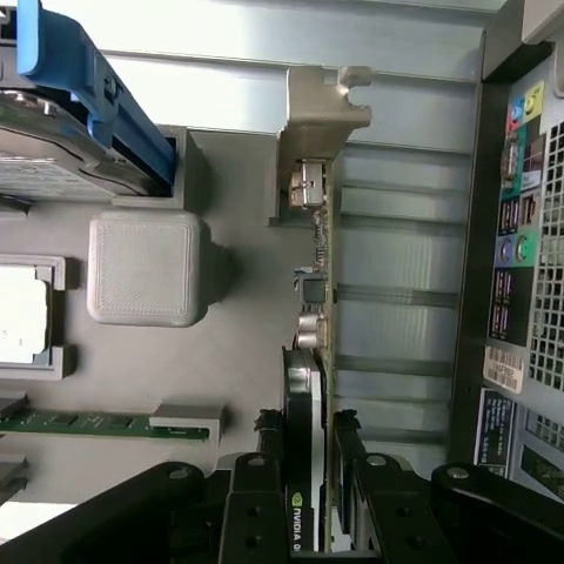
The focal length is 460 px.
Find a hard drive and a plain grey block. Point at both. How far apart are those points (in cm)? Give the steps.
Hard drive: pixel (11, 129), depth ≈ 11.7 cm
Plain grey block: pixel (145, 267), depth ≈ 11.2 cm
Difference across the image ≈ 5.1 cm
Depth difference = 11.7 - 11.2 = 0.5 cm
Straight-line distance = sqrt(difference across the image^2 + depth difference^2) = sqrt(5.1^2 + 0.5^2) = 5.1 cm
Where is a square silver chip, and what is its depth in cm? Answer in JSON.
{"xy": [6, 313], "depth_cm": 23.8}
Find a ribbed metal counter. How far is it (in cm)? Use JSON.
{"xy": [400, 58], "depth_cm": 25.4}
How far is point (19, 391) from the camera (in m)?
0.252
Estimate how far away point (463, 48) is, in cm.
25.4
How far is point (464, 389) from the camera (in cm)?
24.6
